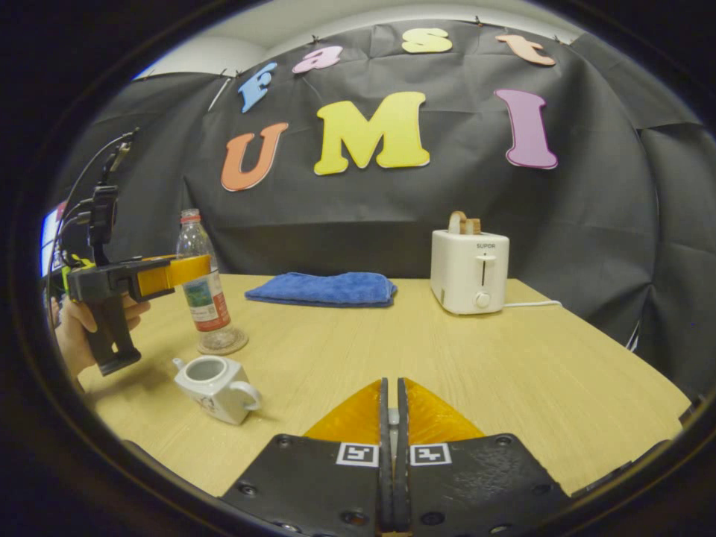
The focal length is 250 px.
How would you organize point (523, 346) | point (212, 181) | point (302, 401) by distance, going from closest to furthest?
point (302, 401), point (523, 346), point (212, 181)

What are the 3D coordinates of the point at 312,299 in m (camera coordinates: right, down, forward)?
(-0.103, 0.078, 0.530)

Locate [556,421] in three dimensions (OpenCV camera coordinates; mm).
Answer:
(183, 172, 121)

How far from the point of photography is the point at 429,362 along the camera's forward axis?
281mm

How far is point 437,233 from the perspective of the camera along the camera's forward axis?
21.10 inches

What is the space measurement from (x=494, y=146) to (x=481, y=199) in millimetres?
188

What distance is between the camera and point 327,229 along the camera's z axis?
2.399ft

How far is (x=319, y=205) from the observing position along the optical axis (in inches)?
28.79

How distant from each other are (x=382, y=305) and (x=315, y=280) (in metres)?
0.234

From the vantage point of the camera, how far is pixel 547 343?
268 millimetres

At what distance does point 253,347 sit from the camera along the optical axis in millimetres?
335

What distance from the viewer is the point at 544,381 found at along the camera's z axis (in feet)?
0.618

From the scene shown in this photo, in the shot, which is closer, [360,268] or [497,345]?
[497,345]

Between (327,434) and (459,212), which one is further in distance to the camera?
(459,212)

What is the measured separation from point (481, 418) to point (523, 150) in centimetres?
70.1

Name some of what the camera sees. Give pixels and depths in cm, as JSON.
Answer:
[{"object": "lidless teapot", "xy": [217, 386], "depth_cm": 15.8}]

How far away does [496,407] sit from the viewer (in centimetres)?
17.3

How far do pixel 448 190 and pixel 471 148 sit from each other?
0.163 meters
